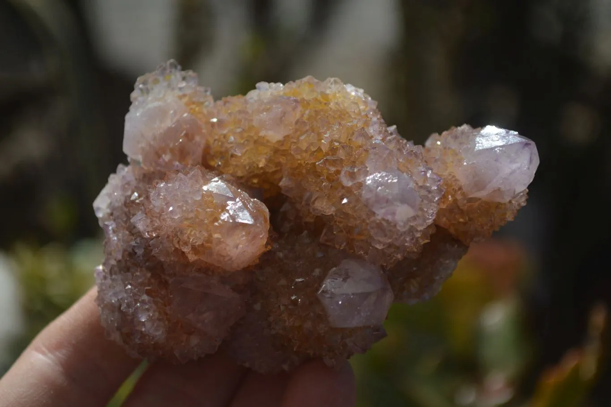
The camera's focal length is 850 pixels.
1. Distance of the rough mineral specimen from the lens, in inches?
7.3in
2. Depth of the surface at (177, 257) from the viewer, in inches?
6.9in
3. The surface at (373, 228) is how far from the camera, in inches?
6.6in
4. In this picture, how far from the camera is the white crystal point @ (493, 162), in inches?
6.8in
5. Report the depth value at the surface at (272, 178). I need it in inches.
7.3in
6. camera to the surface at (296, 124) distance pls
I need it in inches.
7.0in
